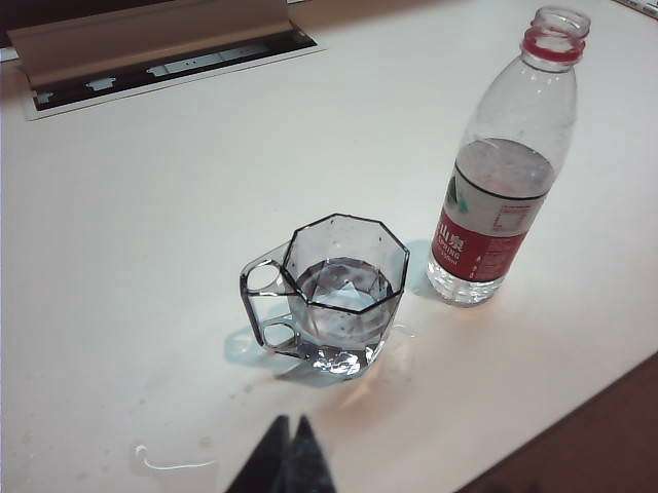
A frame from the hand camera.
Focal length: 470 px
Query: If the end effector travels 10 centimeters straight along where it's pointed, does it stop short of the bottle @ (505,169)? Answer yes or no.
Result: Yes.
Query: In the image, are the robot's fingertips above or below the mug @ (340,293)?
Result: Below.
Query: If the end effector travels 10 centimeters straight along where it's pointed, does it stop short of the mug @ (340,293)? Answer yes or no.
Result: Yes.
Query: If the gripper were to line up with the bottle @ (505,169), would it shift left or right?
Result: Right.
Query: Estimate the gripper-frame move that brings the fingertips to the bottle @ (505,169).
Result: 11.4 centimeters right, then 2.2 centimeters down, then 22.1 centimeters forward.
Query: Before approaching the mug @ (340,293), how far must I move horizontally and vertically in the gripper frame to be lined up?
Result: 0.9 centimeters right, then 12.8 centimeters down.
